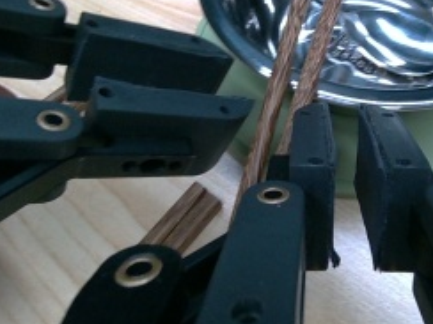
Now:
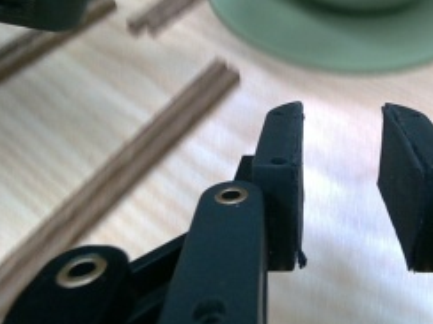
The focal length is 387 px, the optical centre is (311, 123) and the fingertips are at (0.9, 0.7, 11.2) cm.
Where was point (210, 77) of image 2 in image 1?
[193, 199]
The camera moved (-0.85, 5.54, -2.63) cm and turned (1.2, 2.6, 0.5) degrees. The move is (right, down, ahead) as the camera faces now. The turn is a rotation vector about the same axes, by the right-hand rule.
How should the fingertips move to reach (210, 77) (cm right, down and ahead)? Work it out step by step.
In image 1: (193, 199)
Lens distortion: small
Without the rotation = (193, 199) rotated by (-1.2, -2.6, -0.5) degrees = (174, 210)
Parallax in y = 210 − 77 = 133 px
Pixels from centre = 210 − 123 = 87 px
Depth = (focal length × move down − pixels from centre × move ahead) / parallax = (387 × 5.54 − 87 × (-2.63)) / 133 = (2143.98 − (-228.81)) / 133 = 2372.79 / 133 = 17.8 cm
Right of the camera = (x − centre x) × depth / focal length = (210 − 311) × 17.8 / 387 = -4.6 cm
Down from the camera = (y − centre y) × depth / focal length = (77 − 123) × 17.8 / 387 = -2.1 cm
Offset = (right, down, depth) − fingertips = (-4.6, -2.1, 17.8) − (0.9, 0.7, 11.2) = (-5.5, -2.8, 6.6) cm
If I closed now, would that point be between the fingertips? no
